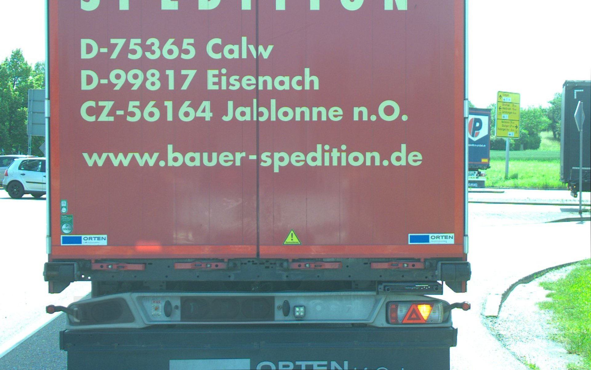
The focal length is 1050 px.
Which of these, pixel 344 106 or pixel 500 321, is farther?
pixel 500 321

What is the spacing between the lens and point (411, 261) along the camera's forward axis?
6351mm

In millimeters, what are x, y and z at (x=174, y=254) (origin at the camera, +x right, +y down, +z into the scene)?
(-713, 433, 6307)

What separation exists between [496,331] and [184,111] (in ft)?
15.3

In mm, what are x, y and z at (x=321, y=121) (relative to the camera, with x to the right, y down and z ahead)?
(172, -362, 6466)

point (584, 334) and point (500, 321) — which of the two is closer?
point (584, 334)

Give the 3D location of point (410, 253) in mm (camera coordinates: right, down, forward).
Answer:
(701, 433, 6324)

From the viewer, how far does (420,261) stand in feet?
20.7

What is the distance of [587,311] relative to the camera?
11216 millimetres

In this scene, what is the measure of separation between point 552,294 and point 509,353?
415cm

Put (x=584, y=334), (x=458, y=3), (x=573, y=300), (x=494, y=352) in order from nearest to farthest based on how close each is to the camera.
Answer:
(x=458, y=3) < (x=494, y=352) < (x=584, y=334) < (x=573, y=300)

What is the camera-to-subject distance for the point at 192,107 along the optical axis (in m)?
6.40

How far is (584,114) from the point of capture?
32.3 metres

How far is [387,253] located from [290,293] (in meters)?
2.31

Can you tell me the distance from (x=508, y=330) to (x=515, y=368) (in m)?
2.15

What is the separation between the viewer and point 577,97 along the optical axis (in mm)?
32291

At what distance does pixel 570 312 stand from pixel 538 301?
35.1 inches

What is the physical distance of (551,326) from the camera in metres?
10.5

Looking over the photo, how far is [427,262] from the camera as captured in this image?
20.9 ft

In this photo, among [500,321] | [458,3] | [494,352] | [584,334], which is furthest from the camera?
[500,321]

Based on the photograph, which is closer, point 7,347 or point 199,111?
point 199,111

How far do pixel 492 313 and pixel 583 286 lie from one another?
128 inches

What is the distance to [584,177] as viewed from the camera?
106 ft
